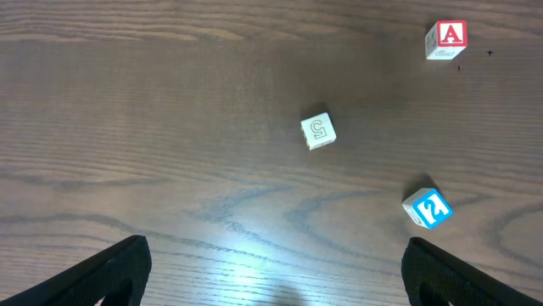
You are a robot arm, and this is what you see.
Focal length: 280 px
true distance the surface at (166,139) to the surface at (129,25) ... 6.6 inches
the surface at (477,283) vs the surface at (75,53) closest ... the surface at (477,283)
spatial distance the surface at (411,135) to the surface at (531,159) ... 5.0 inches
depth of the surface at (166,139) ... 13.5 inches
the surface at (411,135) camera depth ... 12.2 inches
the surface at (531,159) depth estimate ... 11.6 inches
